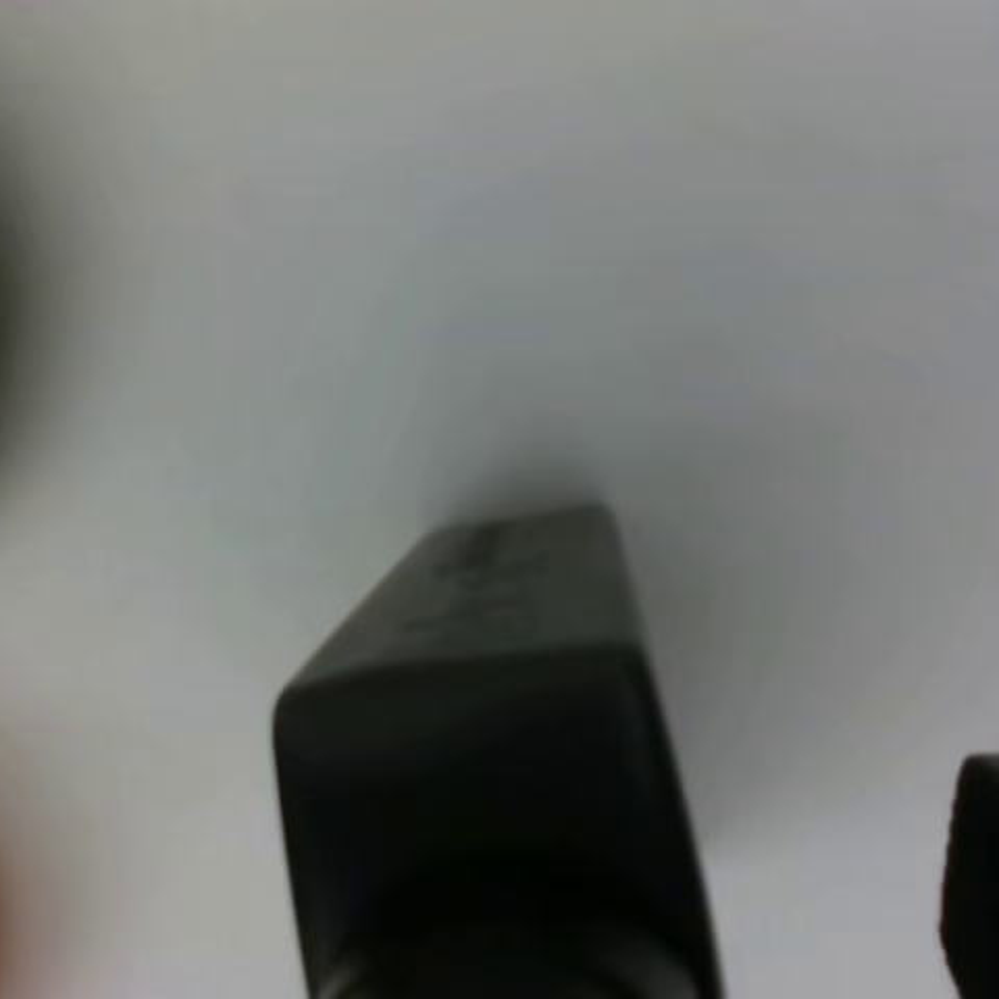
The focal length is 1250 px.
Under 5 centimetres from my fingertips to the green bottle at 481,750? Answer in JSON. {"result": true}
